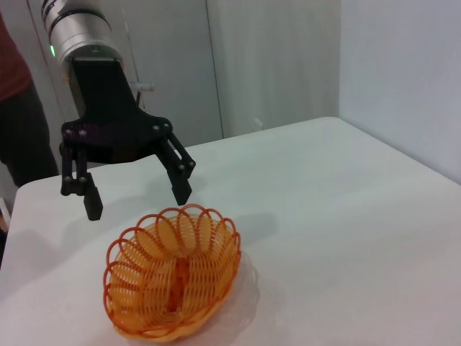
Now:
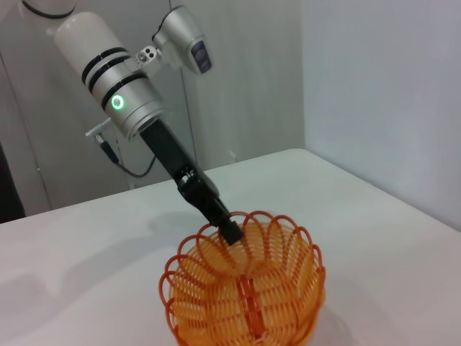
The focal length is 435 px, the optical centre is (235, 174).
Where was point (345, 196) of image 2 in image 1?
[379, 166]
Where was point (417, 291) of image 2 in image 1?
[453, 264]
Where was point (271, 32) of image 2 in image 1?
out of view
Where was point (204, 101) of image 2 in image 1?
[232, 66]
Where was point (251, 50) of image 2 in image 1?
[284, 12]
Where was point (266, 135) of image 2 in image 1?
[295, 102]
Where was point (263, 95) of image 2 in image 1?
[294, 60]
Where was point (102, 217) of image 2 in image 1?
[133, 177]
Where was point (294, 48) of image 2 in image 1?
[331, 11]
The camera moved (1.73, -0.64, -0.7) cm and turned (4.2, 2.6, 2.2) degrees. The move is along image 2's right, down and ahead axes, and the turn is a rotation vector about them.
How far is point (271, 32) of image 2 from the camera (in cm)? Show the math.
Match in image 1: out of view, so can't triangulate
Estimated depth ≈ 116.5 cm
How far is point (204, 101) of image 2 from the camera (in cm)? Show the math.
Match in image 1: (232, 66)
Lens distortion: small
Corrected for the turn = (232, 66) rotated by (-4.2, -2.6, -2.2) degrees = (209, 100)
Shift in x = 209 - 204 = 5 px, too small to triangulate
Estimated depth ≈ 179.4 cm
